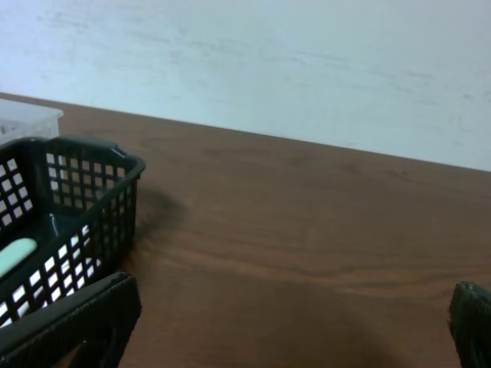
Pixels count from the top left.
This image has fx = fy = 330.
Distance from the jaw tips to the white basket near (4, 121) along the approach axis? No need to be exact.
Estimated 11 inches.

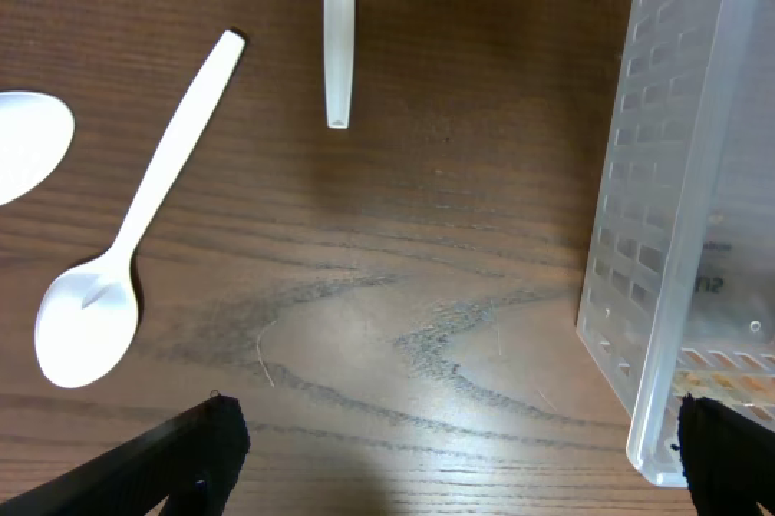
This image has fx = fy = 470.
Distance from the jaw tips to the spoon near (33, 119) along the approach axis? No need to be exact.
Estimated 4 inches.

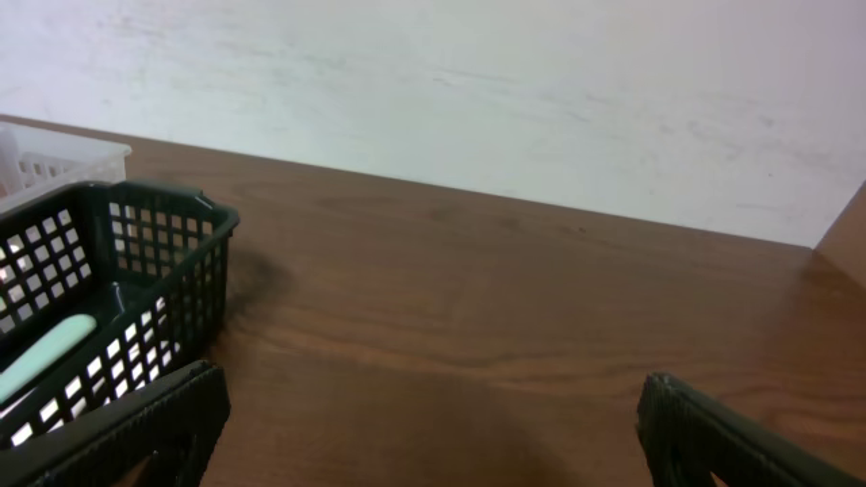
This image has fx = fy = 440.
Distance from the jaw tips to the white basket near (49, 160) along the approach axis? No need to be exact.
Estimated 11 inches.

